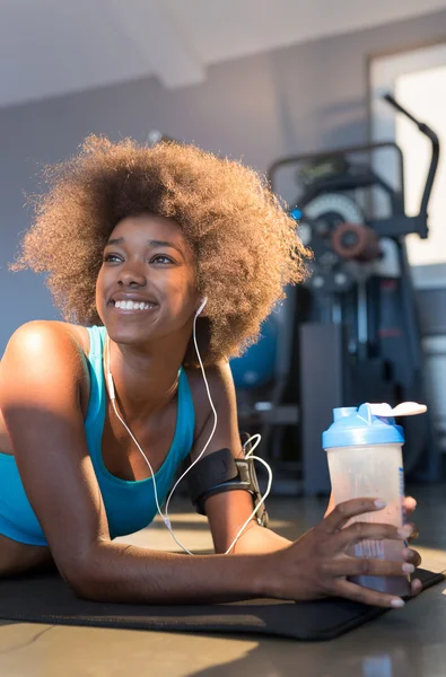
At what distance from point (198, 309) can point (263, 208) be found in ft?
0.94

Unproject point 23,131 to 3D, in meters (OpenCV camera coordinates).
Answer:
(-1.84, -1.91, 7.36)

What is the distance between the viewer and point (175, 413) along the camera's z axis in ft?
5.46

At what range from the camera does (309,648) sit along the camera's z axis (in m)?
1.06

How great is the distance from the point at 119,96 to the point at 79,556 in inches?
249

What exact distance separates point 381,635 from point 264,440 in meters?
3.60

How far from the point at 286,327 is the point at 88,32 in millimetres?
2991

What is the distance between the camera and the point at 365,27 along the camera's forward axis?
6020mm

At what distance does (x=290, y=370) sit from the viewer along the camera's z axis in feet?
16.2

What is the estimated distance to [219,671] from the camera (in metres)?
0.95

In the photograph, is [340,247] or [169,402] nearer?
[169,402]

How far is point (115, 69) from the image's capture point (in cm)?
687

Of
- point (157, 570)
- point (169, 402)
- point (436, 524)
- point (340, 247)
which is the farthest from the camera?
point (340, 247)

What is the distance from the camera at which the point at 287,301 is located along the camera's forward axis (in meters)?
5.21

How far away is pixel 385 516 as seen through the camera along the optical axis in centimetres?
114

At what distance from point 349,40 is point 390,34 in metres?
0.31

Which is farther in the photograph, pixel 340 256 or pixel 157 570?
pixel 340 256

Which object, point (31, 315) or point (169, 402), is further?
point (31, 315)

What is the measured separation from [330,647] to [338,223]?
4194mm

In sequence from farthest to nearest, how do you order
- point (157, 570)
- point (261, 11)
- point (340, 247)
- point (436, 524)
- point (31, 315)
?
point (31, 315) > point (261, 11) > point (340, 247) > point (436, 524) > point (157, 570)

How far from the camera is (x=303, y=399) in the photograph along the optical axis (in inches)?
165

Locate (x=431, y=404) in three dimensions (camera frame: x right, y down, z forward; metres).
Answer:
(1.42, 0.45, 5.42)

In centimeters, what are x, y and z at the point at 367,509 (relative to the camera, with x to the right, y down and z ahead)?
(19, 23, 107)
